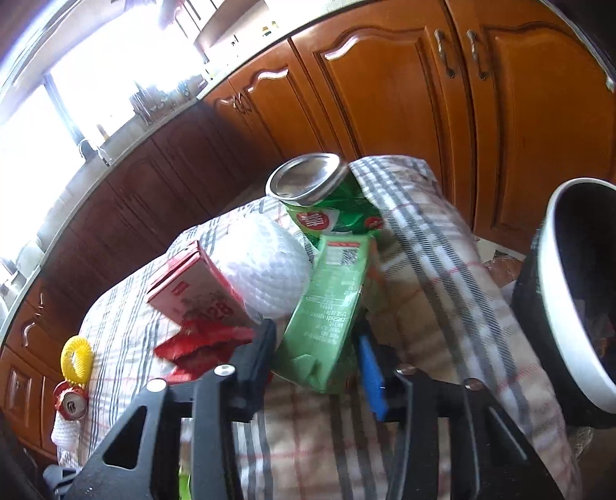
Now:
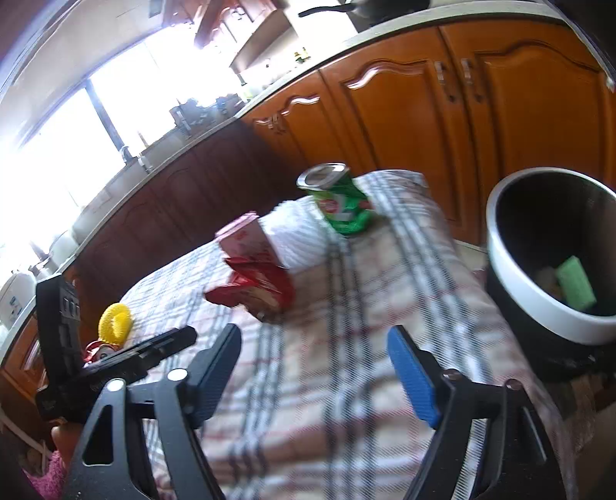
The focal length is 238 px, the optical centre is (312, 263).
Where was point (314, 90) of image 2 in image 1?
[284, 62]
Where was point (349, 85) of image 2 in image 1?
[325, 55]
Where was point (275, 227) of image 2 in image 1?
[235, 262]
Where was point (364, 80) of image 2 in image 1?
[344, 49]
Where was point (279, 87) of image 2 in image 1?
[244, 61]
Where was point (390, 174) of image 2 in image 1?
[388, 162]
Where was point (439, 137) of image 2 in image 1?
[432, 115]
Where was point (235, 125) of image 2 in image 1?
[197, 107]
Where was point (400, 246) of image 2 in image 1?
[432, 296]
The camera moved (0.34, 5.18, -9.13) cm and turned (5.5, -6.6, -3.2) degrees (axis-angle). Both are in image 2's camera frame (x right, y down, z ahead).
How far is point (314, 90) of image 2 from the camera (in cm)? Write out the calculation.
Same point in image 1: (284, 62)
Lens distortion: too large to triangulate
Estimated depth ≈ 69.8 cm
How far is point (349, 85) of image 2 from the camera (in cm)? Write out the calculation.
Same point in image 1: (325, 55)
Lens distortion: too large to triangulate
Estimated depth ≈ 58.8 cm
